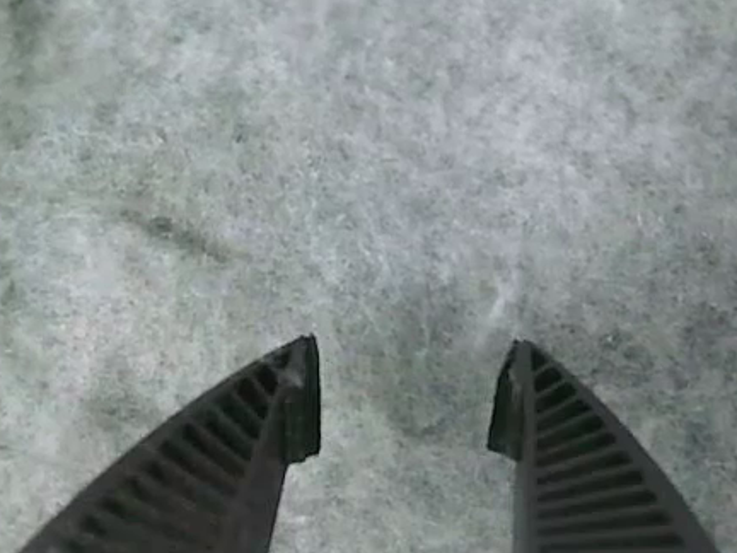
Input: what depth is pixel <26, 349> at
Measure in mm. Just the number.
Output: 153
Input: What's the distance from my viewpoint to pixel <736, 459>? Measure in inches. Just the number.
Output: 5.8
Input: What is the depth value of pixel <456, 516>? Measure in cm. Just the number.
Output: 14.8
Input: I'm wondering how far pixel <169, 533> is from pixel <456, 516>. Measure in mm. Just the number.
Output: 73
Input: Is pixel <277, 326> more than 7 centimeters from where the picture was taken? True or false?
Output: true
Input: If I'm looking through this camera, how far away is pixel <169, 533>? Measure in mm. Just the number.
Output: 89
